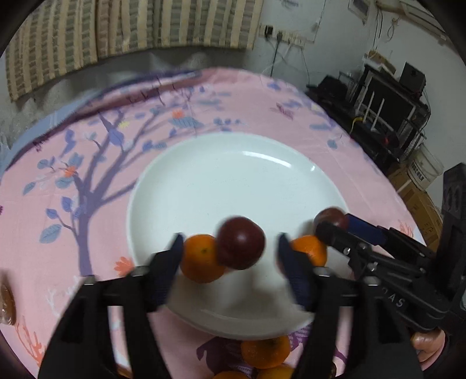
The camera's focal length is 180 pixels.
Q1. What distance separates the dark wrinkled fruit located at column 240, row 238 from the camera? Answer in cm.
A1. 12 centimetres.

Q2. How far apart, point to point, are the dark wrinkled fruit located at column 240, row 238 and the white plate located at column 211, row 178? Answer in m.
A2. 0.13 metres.

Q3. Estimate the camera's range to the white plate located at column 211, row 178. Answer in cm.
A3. 23 centimetres.

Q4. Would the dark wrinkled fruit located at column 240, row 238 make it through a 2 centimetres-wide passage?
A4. No.

